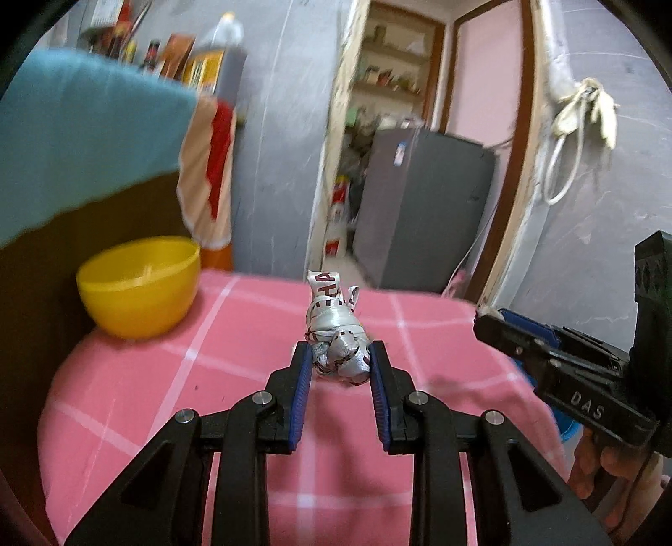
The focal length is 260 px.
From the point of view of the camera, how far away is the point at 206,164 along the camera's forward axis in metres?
0.356

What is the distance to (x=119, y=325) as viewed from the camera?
0.157 meters

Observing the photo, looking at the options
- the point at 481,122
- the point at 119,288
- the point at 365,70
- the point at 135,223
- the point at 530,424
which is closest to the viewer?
the point at 119,288

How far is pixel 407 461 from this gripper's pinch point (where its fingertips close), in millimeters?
106

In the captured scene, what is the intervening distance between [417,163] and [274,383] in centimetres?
108.6

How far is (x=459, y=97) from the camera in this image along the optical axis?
1.272m

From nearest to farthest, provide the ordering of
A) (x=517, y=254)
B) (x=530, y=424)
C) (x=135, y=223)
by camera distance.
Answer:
(x=530, y=424)
(x=135, y=223)
(x=517, y=254)

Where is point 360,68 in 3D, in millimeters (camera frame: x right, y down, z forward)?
(175, -1577, 1406)

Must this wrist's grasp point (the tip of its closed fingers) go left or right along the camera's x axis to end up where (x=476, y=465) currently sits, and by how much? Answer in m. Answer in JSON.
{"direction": "right", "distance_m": 0.041}

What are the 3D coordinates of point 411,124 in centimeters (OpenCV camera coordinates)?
(56.4, -120.1, 162.6)

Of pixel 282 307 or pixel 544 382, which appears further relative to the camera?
pixel 282 307

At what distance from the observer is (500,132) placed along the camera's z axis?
0.961 meters

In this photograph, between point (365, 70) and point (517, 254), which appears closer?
point (517, 254)

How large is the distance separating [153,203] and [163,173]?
4.1 centimetres

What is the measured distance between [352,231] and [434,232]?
25.48 inches

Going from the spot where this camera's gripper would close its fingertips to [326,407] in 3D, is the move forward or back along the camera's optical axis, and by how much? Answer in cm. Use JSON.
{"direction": "forward", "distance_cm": 5.7}

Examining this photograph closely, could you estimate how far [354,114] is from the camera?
1.473 metres

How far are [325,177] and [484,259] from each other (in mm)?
725

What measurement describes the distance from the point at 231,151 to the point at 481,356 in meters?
0.535

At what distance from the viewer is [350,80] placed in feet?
1.664

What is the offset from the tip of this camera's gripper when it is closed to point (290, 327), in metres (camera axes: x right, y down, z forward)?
(-0.049, 0.011, 0.133)

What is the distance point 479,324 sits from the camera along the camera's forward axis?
148 millimetres

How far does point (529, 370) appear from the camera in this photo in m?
0.099

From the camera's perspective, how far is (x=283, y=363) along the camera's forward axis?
221 mm

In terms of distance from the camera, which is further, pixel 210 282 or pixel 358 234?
pixel 358 234

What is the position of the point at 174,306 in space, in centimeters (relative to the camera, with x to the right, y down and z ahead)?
(-14.1, 2.0, 19.2)

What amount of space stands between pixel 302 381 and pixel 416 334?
22.8cm
